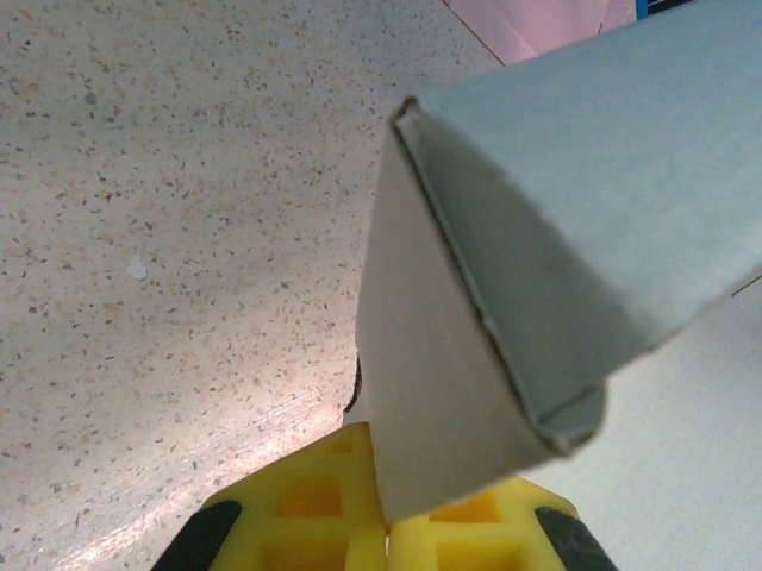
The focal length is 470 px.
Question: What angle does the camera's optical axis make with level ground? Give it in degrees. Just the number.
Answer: 48

